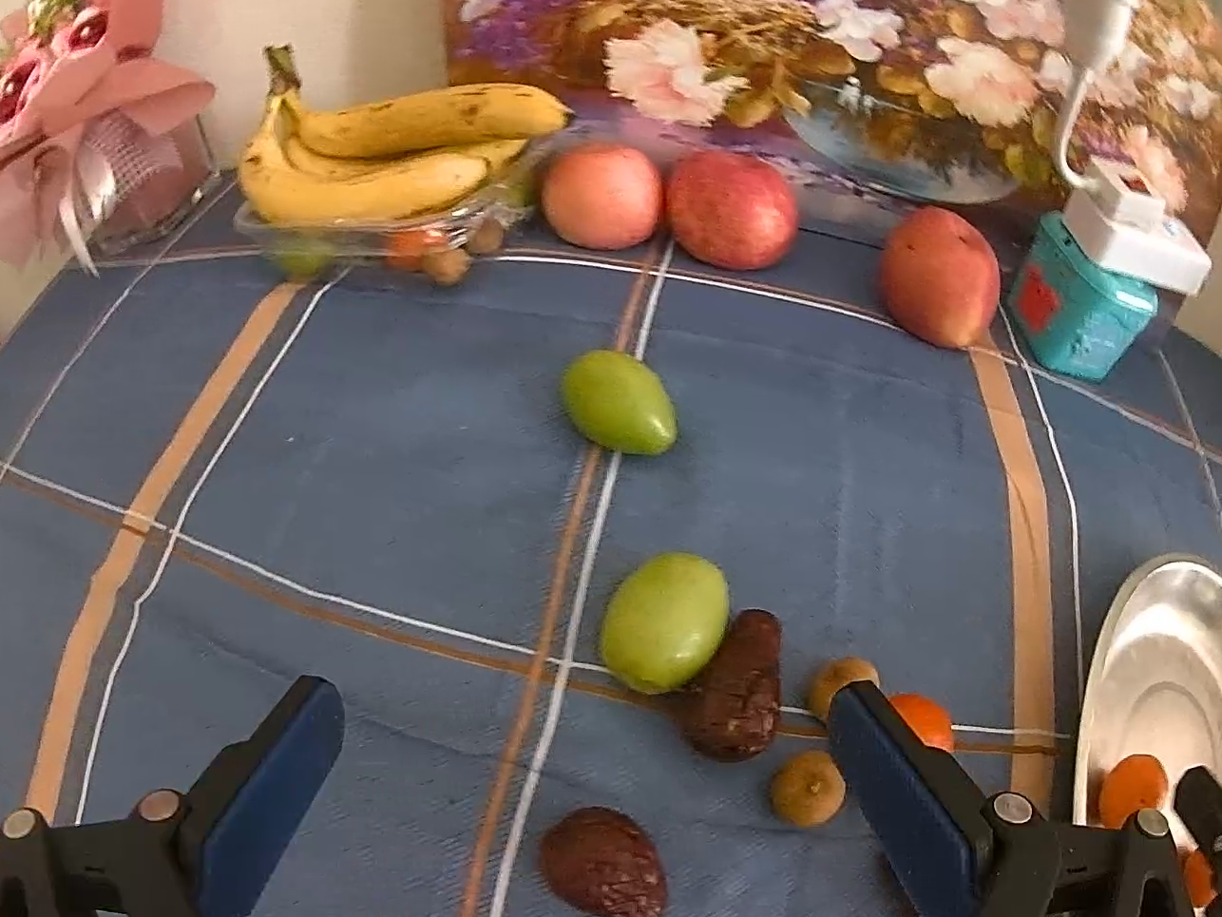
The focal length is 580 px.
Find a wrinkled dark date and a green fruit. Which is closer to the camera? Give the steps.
Wrinkled dark date: at (599, 859), depth ≈ 15.2 cm
Green fruit: at (667, 614), depth ≈ 18.6 cm
Comparison: 15.2 < 18.6
Answer: wrinkled dark date
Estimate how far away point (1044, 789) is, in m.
0.17
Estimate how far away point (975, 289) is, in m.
0.25
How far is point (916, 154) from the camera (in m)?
0.28
